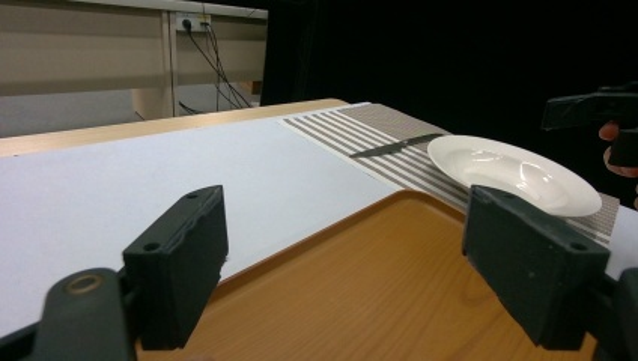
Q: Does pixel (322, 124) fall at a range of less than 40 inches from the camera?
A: yes
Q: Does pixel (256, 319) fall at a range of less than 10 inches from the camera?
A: yes
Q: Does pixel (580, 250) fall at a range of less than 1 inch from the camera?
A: no
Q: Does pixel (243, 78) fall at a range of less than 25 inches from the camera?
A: no
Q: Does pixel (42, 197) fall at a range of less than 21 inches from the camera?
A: yes
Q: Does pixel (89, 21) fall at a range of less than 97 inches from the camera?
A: yes
